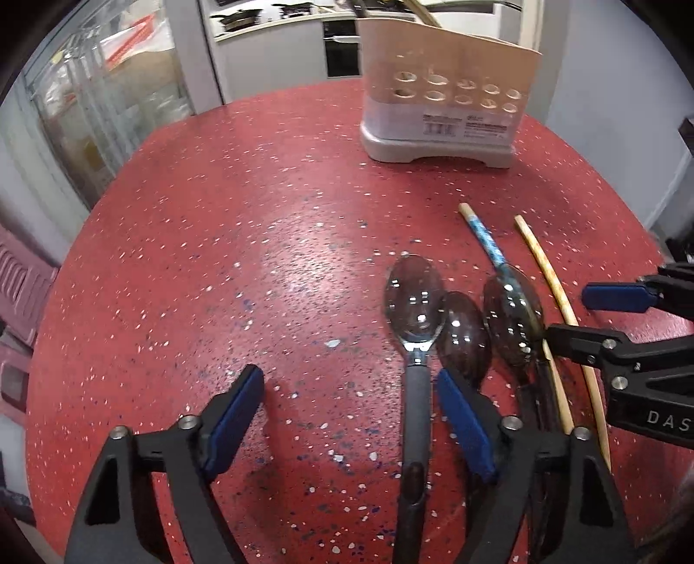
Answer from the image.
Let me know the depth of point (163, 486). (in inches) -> 3.6
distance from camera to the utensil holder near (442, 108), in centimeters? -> 16.7
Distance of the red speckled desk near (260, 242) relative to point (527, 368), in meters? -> 0.179
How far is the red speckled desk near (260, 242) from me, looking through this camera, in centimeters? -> 17.2
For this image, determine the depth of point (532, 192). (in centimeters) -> 19.3
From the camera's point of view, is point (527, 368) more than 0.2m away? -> nope
